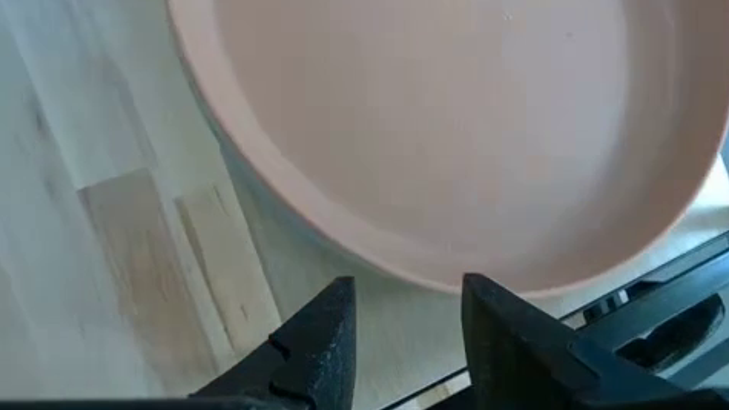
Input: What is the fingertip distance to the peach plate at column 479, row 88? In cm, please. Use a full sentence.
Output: Right now, the peach plate at column 479, row 88 is 9.1 centimetres from the gripper tips.
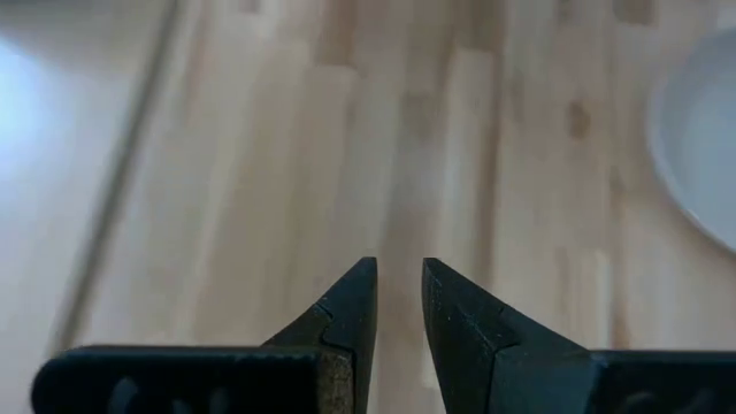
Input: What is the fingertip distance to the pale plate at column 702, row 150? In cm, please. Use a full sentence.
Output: Right now, the pale plate at column 702, row 150 is 33.3 centimetres from the gripper tips.
